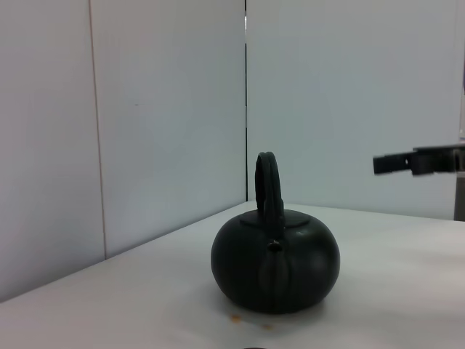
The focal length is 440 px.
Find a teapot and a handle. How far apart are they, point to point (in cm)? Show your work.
Teapot: pixel (277, 259), depth ≈ 39.7 cm
Handle: pixel (270, 205), depth ≈ 40.8 cm
Difference in the image plane ≈ 4.8 cm
Depth difference = 40.8 − 39.7 = 1.1 cm
Distance = √(difference in the image plane² + depth difference²) = √(4.8² + 1.1²) = 4.9 cm
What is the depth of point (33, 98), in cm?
51.1
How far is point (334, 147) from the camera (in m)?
0.853
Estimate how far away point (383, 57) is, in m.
0.782
